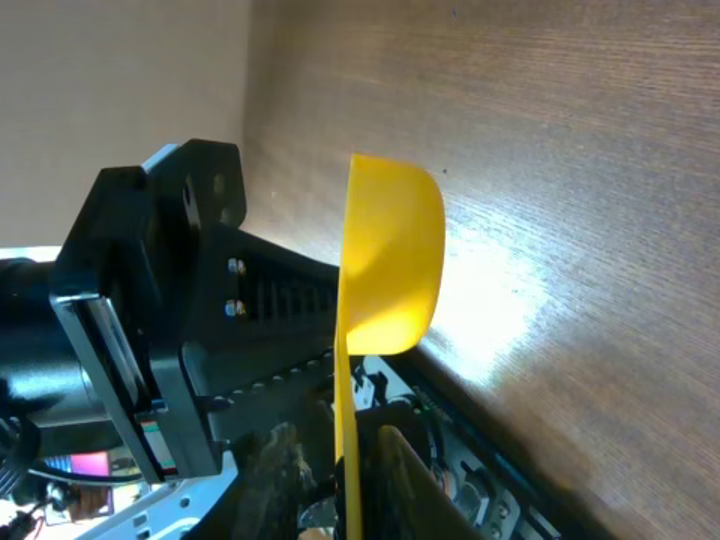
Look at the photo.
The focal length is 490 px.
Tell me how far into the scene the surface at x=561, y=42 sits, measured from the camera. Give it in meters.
0.287
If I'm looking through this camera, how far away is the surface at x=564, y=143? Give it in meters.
0.291
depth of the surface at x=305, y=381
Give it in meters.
0.167
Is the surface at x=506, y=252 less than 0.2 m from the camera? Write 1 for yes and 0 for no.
0
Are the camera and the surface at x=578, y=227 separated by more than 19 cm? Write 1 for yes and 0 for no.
1
